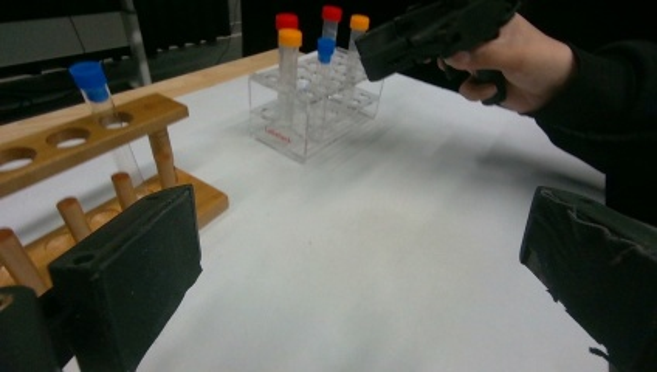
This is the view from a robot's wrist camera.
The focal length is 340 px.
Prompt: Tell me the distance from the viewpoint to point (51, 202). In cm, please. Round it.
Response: Around 27 centimetres.

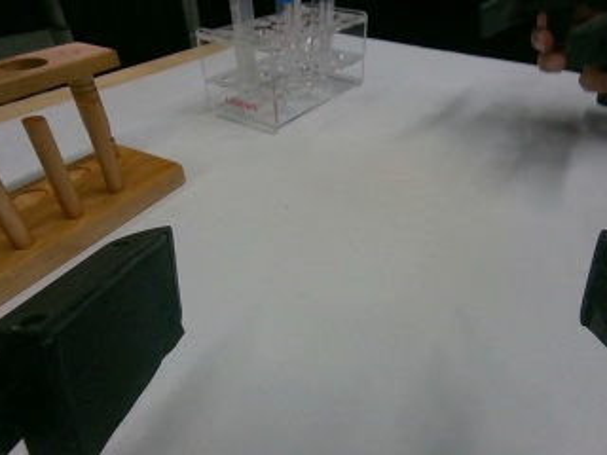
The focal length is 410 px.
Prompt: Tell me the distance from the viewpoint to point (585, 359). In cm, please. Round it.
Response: Around 17 centimetres.

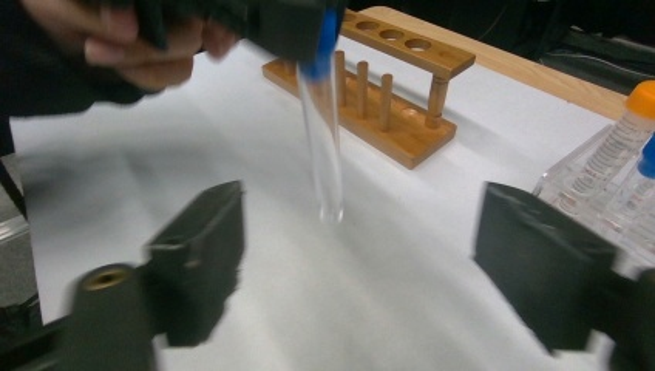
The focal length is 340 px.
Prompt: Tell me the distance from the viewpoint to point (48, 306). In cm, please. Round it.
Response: Around 23 centimetres.

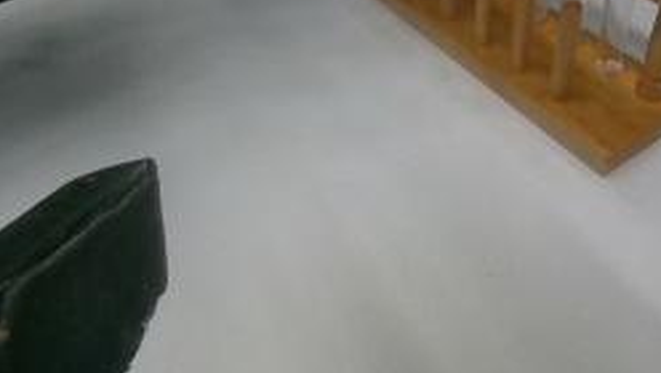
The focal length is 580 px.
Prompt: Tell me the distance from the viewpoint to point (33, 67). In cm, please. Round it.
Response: Around 39 centimetres.

